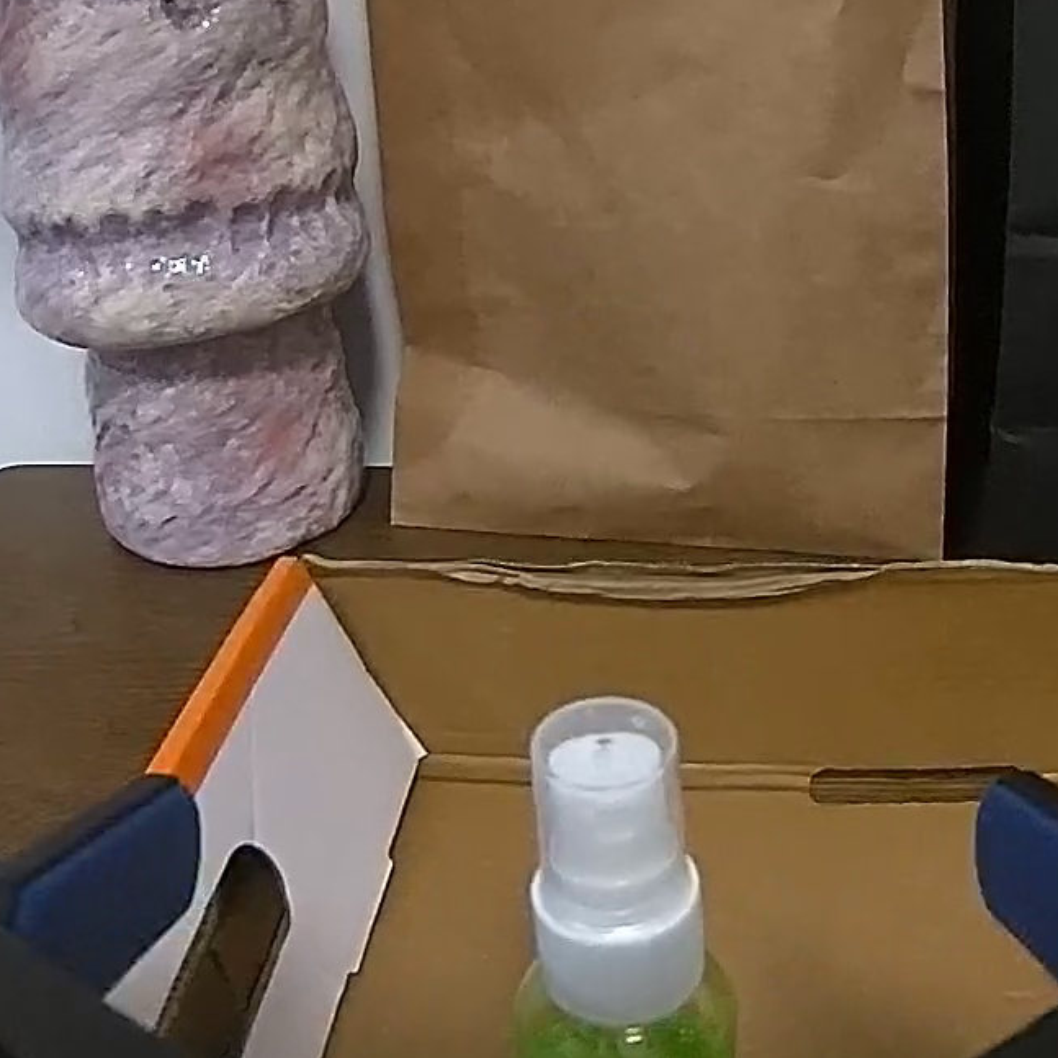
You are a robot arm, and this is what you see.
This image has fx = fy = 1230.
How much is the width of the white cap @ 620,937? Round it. 2 cm.
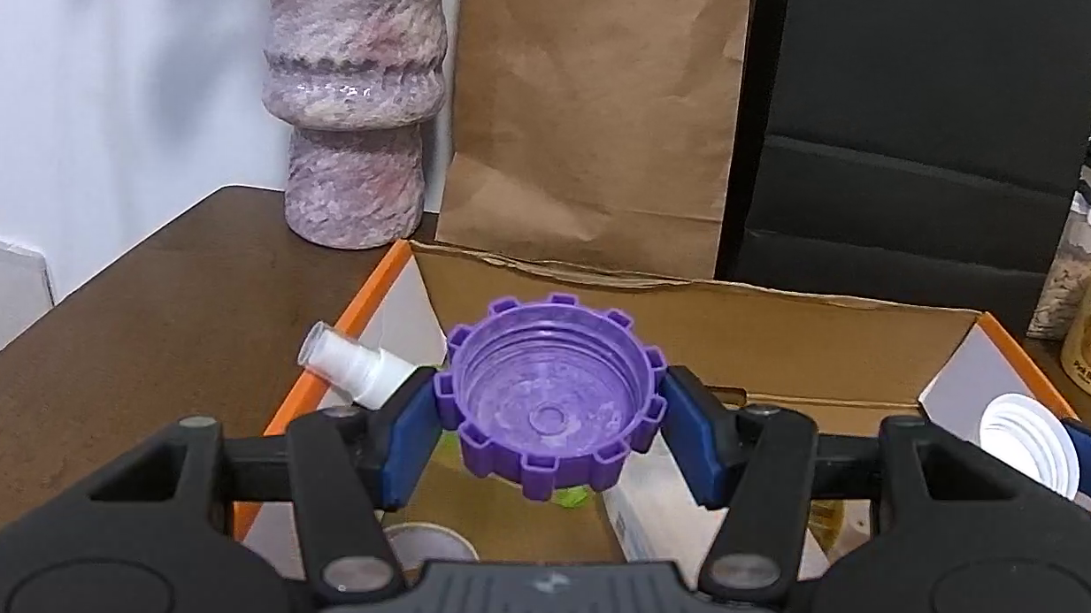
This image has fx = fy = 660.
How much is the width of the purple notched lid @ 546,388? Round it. 5 cm.
